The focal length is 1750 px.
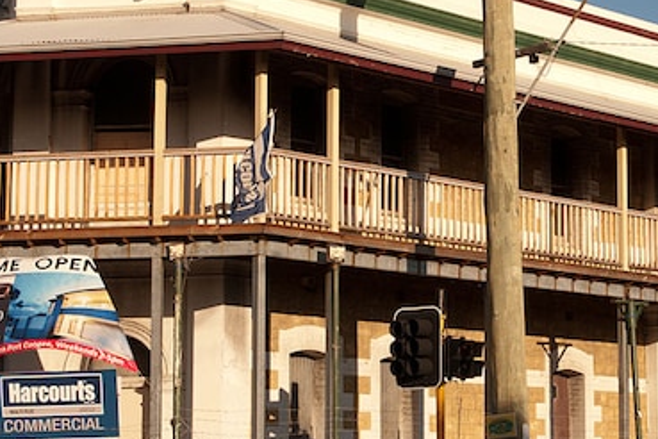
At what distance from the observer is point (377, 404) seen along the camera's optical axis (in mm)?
24481

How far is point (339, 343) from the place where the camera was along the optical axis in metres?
23.8

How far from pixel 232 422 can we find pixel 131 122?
4.45 metres

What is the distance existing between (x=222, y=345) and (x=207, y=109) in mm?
3212

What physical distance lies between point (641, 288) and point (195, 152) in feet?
26.1

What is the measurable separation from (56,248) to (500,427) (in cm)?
600

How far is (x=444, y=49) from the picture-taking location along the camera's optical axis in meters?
26.9

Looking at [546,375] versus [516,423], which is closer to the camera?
[516,423]

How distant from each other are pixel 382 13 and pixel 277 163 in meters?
5.05

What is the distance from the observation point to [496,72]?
20.0 meters

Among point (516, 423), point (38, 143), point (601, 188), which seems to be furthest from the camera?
point (601, 188)

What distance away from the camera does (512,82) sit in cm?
2010

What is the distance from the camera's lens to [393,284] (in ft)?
82.0

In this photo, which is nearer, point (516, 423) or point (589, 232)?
point (516, 423)

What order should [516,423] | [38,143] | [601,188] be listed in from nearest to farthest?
[516,423] → [38,143] → [601,188]

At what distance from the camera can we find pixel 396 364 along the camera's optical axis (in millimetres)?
19974

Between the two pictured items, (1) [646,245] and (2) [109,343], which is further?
(1) [646,245]

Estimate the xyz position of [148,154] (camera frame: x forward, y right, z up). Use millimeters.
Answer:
(21541, -2192, 796)

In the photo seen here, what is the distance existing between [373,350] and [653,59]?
30.4 feet

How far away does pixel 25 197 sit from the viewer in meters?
22.2

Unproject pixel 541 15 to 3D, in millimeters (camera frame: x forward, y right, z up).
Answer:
(28901, 3523, 3395)

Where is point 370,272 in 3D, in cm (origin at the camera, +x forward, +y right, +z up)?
(2450, 58, -74)

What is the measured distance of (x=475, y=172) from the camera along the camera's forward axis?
87.9 feet
